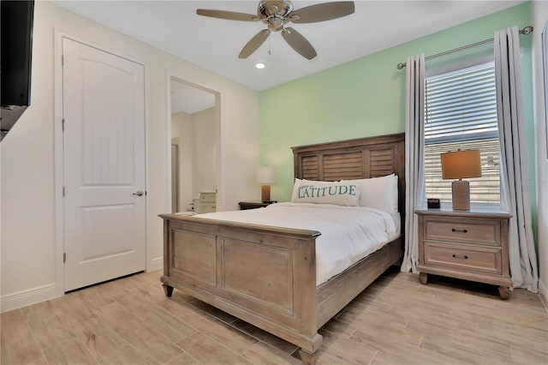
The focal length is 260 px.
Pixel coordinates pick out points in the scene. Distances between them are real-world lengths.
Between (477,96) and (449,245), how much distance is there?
63.2 inches

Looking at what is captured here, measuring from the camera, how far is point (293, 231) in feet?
4.75

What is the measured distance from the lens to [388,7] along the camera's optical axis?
2537 millimetres

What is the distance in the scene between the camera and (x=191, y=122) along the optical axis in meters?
6.23

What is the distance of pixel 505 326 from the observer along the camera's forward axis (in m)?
1.75

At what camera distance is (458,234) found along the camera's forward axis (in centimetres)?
237

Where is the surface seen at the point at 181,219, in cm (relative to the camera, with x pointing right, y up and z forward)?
(-78, -31, 219)

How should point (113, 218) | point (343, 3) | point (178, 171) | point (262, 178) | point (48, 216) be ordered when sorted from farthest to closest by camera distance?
point (178, 171)
point (262, 178)
point (113, 218)
point (48, 216)
point (343, 3)

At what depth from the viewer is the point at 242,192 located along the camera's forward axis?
4.38m

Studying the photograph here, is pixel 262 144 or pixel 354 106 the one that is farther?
pixel 262 144

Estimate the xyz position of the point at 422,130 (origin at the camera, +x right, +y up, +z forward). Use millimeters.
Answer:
(1599, 557, 2807)

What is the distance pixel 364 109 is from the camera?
11.4ft

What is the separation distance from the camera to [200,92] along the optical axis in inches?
189

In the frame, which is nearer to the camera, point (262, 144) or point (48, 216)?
point (48, 216)

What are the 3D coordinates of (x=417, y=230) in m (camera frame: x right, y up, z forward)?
(1.52, -0.51, 2.77)

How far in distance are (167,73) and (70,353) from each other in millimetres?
2985

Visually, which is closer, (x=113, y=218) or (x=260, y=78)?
(x=113, y=218)

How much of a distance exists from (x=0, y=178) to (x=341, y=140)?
3.54 metres

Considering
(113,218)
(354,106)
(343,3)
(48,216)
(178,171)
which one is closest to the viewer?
(343,3)

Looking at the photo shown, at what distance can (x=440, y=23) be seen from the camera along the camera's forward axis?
2809 mm

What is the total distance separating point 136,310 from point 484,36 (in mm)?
4150

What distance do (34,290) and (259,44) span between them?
294 cm

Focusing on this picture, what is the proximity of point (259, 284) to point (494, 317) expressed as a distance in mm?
1726
